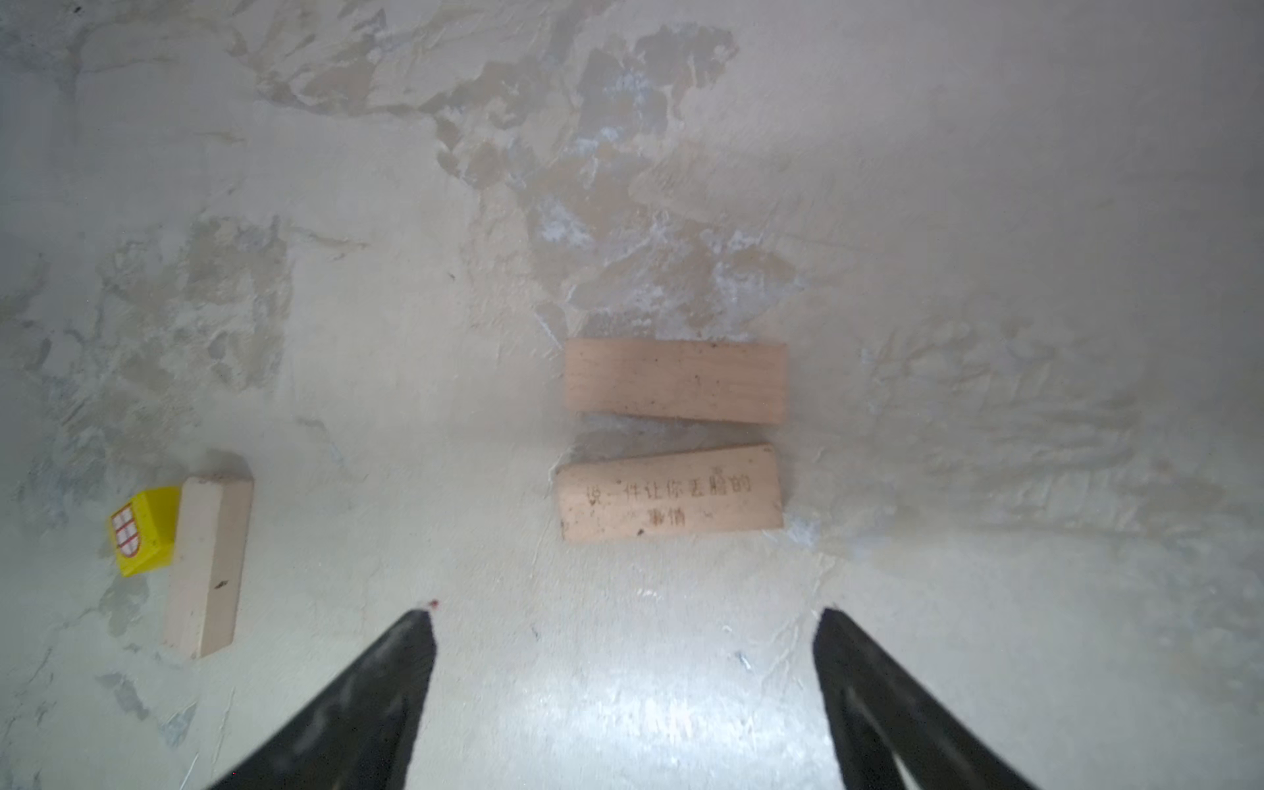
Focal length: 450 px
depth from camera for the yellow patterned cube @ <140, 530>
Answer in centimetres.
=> I'd say 20.6 centimetres.
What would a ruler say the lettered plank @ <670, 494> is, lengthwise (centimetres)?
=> Around 7.6 centimetres long.
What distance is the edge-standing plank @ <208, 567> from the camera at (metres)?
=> It's about 0.202 metres away.
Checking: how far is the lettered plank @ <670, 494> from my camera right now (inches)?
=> The depth is 5.8 inches.
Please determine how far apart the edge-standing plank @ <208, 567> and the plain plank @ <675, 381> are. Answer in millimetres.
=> It's about 226 millimetres.
